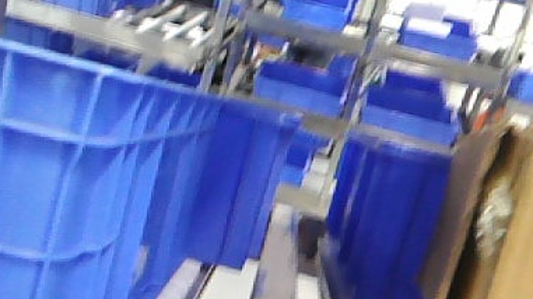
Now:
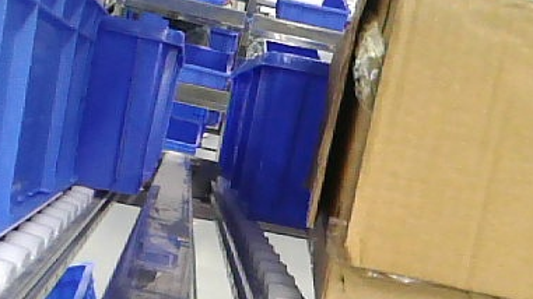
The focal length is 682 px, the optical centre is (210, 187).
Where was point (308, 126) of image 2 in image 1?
[424, 218]
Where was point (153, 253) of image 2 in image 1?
out of view
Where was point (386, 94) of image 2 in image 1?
[510, 258]
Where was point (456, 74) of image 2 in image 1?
out of view
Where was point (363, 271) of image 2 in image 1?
out of view
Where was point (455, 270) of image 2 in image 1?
out of view
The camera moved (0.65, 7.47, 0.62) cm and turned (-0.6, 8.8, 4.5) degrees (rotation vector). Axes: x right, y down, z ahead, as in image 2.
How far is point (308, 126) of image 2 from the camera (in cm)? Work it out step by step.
Same point in image 1: (424, 218)
Lens distortion: small
Without the rotation = (424, 218) rotated by (0.6, -8.8, -4.5) degrees = (315, 198)
Disparity in y = 198 − 126 = 72 px
Pixels from centre = 198 − 187 = 11 px
Depth = (focal length × move down − pixels from centre × move ahead) / disparity = (682 × 7.47 − 11 × 0.62) / 72 = (5094.54 − 6.82) / 72 = 5087.72 / 72 = 70.7 cm
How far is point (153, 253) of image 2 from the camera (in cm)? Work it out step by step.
Same point in image 1: out of view, so can't triangulate
Estimated depth ≈ 36.4 cm
